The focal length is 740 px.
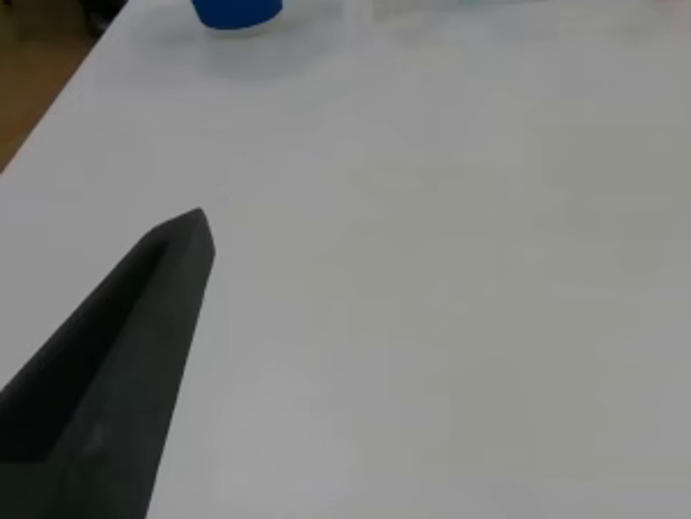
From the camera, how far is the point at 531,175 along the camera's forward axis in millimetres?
360

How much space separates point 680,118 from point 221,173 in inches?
9.66

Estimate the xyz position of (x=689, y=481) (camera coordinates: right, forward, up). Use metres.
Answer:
(0.112, 0.228, -0.072)

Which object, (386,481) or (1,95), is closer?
(386,481)

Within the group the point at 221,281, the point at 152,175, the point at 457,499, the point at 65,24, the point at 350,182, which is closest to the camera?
the point at 457,499

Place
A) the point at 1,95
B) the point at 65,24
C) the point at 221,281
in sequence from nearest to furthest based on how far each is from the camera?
the point at 221,281 < the point at 1,95 < the point at 65,24

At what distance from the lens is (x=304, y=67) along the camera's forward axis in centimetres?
47.4

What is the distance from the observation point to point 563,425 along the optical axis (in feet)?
0.827

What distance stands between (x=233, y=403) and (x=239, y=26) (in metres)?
0.316

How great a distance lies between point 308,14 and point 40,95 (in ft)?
5.826

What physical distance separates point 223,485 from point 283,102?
252mm

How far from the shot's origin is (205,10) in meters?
0.514

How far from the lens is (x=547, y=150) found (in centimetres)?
37.3

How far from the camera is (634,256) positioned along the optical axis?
0.308m

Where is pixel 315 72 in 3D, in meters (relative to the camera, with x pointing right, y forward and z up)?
(-0.017, 0.467, 0.116)

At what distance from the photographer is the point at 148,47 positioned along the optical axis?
0.524 metres

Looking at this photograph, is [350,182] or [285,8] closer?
[350,182]

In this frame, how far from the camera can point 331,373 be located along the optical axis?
28.8 centimetres

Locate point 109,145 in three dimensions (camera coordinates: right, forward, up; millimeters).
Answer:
(-131, 435, 64)

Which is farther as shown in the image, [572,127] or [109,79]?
[109,79]

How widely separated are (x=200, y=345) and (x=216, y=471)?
62mm

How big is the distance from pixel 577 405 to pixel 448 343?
5.6 centimetres

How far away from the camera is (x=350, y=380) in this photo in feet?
0.930
